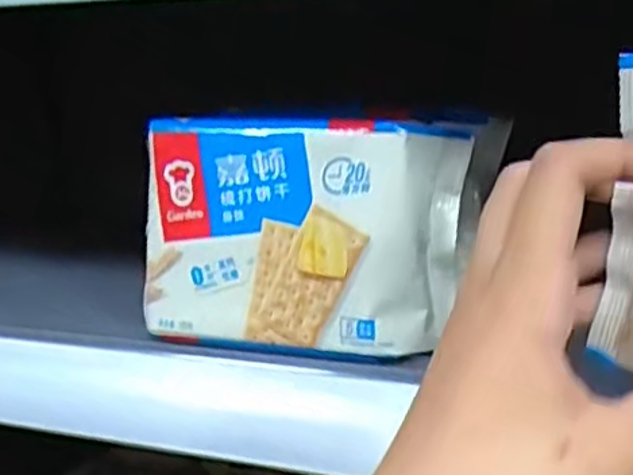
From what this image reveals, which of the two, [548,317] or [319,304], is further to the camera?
[319,304]

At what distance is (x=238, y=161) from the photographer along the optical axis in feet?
1.194

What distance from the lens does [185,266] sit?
1.253 ft

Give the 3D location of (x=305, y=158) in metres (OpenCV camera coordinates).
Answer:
(-0.005, -0.035, 0.352)

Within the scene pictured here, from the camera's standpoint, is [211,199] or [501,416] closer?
[501,416]

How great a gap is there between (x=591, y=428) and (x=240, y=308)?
0.197m

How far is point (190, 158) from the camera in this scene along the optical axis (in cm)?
37.5

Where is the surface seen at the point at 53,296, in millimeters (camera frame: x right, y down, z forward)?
(-212, 47, 648)

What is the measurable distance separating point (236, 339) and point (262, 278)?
0.108ft

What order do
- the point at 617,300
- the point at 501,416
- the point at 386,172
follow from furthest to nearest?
the point at 386,172 → the point at 617,300 → the point at 501,416

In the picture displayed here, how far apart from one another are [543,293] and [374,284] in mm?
137

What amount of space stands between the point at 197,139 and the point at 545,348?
0.209 metres

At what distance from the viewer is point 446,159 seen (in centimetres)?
35.4

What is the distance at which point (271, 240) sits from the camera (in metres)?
0.363

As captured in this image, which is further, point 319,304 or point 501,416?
point 319,304

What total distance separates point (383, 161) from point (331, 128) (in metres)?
0.027

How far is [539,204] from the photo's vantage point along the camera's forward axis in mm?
222

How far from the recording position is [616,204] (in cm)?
26.1

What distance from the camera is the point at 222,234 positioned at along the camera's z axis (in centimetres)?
37.2

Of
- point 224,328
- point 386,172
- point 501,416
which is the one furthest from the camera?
point 224,328

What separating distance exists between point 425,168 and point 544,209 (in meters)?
0.129

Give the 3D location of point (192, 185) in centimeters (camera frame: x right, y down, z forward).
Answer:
(-5.8, -2.4, 37.6)

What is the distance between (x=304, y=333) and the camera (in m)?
0.363
